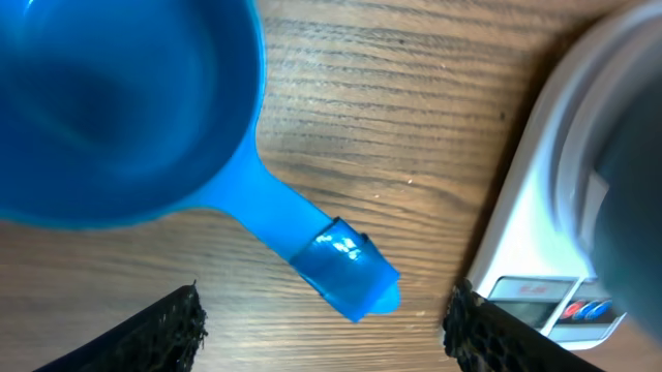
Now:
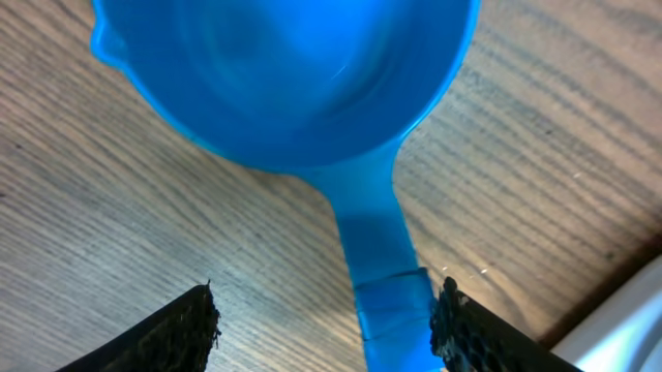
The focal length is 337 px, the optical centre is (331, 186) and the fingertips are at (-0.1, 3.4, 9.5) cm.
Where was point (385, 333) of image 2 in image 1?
[334, 281]
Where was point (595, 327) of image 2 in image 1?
[514, 178]
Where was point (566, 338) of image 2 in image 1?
[499, 197]
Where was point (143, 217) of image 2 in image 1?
[100, 295]
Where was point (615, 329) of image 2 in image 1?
[528, 170]
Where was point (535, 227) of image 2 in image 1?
[432, 125]
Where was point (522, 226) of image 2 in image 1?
[422, 129]
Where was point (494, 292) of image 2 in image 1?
[427, 193]
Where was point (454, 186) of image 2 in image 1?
[347, 127]
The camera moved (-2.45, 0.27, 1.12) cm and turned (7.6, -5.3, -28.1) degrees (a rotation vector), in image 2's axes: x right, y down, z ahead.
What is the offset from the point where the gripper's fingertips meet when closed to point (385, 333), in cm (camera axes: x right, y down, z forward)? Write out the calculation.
In image 1: (334, 281)
Lens distortion: small
Without the rotation = (334, 281) rotated by (-7.6, 5.3, 28.1) degrees = (307, 327)
Shift in x = 307 − 385 = -78 px
Pixels from centre = 307 − 331 = -24 px
Depth = (focal length × move right − pixels from centre × move ahead) ÷ shift = (337 × (-2.45) − (-24) × 1.12) ÷ (-78) = (-825.65 − (-26.88)) ÷ (-78) = -798.77 ÷ (-78) = 10.2 cm
Right of the camera = (x − centre x) × depth ÷ focal length = (385 − 331) × 10.2 ÷ 337 = 1.6 cm
Down from the camera = (y − centre y) × depth ÷ focal length = (333 − 186) × 10.2 ÷ 337 = 4.4 cm
Offset = (right, down, depth) − fingertips = (1.6, 4.4, 10.2) − (-0.1, 3.4, 9.5) = (1.7, 1.0, 0.7) cm
Between the fingers? maybe
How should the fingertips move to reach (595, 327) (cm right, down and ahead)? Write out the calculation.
In image 1: (514, 178)
Lens distortion: small
Without the rotation = (514, 178) rotated by (-7.6, 5.3, 28.1) degrees = (530, 324)
Shift in x = 530 − 595 = -65 px
Pixels from centre = 530 − 331 = 199 px
Depth = (focal length × move right − pixels from centre × move ahead) ÷ shift = (337 × (-2.45) − 199 × 1.12) ÷ (-65) = (-825.65 − 222.88) ÷ (-65) = -1048.53 ÷ (-65) = 16.1 cm
Right of the camera ≈ 12.7 cm
Down from the camera ≈ 6.9 cm
Offset = (right, down, depth) − fingertips = (12.7, 6.9, 16.1) − (-0.1, 3.4, 9.5) = (12.8, 3.5, 6.6) cm
Between the fingers? no
